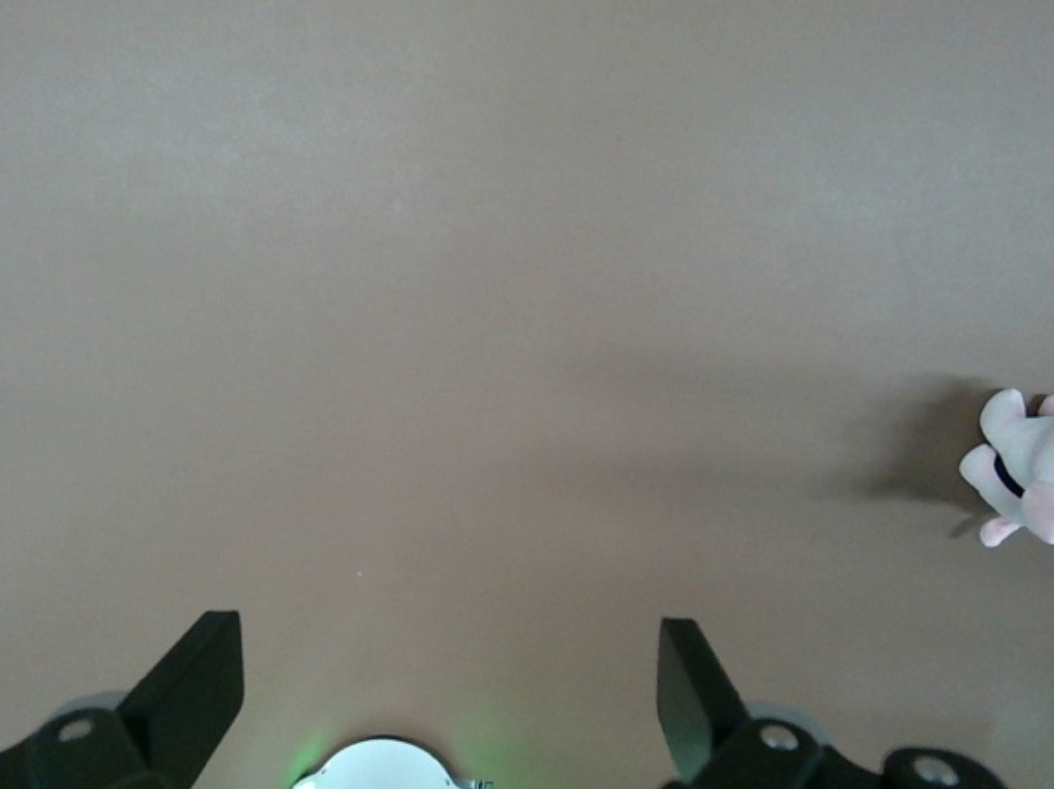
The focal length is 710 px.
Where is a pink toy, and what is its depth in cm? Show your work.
Location: (1023, 473)
Opposite edges: (1017, 391), (1017, 528)
Apparent size = 528 - 391 = 137 px
Actual size ~ 11.7 cm
Distance = focal length * actual size / apparent size = 710 * 11.7 / 137 = 60.6 cm
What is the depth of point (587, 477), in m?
0.639
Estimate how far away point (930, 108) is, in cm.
57.0
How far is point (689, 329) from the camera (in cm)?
61.0
